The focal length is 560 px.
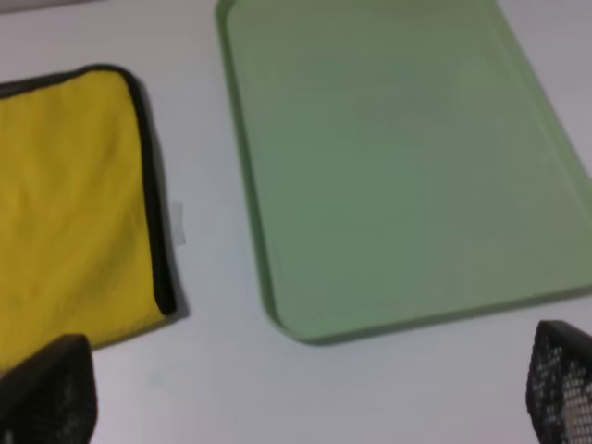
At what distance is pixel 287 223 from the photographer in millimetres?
453

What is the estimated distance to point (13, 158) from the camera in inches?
19.02

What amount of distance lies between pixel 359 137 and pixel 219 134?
0.12 m

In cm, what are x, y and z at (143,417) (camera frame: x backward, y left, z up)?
(-39.0, 10.6, -13.4)

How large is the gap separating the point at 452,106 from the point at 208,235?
0.782 feet

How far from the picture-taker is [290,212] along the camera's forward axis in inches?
18.00

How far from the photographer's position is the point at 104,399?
39.6 centimetres

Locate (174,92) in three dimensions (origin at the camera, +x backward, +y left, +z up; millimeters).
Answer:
(-525, 115, 120)

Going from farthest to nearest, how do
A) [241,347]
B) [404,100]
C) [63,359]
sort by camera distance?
[404,100]
[241,347]
[63,359]

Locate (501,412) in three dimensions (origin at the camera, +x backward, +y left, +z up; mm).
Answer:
(-378, -135, -126)

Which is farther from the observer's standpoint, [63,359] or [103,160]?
[103,160]

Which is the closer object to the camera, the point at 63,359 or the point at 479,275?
the point at 63,359

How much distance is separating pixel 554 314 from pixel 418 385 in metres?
0.11

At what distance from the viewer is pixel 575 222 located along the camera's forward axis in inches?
17.21

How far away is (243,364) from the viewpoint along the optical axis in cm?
40.2

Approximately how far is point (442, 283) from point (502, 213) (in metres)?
0.08

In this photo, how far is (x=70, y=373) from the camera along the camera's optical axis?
9.9cm

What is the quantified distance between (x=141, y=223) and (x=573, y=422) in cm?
38.9

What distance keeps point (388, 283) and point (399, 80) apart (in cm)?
19.6

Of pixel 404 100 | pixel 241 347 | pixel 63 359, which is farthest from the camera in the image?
pixel 404 100

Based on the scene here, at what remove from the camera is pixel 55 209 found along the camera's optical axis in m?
0.46

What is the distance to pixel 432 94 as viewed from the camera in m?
0.50

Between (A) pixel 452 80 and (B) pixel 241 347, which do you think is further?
(A) pixel 452 80
